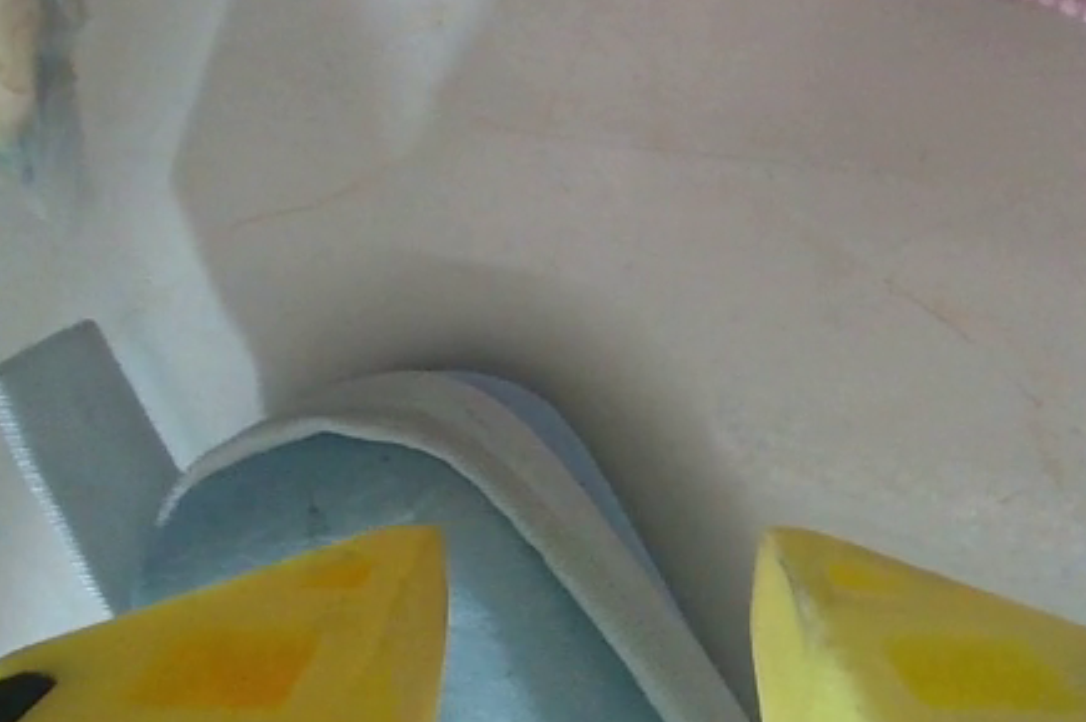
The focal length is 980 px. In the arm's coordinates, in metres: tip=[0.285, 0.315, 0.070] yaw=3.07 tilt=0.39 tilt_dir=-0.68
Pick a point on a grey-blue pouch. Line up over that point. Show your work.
Grey-blue pouch: pixel (327, 516)
Where the gripper would land: (718, 369)
Error right in the picture ≈ -0.047 m
Error up in the picture ≈ -0.015 m
Picture right, in the arm's axes = (cos(yaw), sin(yaw)) = (cos(3.07), sin(3.07)) = (-0.997, 0.072)
Picture up, in the arm's axes = (-sin(yaw), cos(yaw)) = (-0.072, -0.997)
Move = error right · picture right + error up · picture up = -0.047 · (-0.997, 0.072) + (-0.015) · (-0.072, -0.997) = (0.048, 0.012) m
New position = tip + move = (0.285, 0.315) + (0.048, 0.012) = (0.333, 0.327) m
Length of the move = √(0.048² + 0.012²) = 0.049 m
Lined up already (within 0.02 m)? 0.049 ≥ 0.02, so no
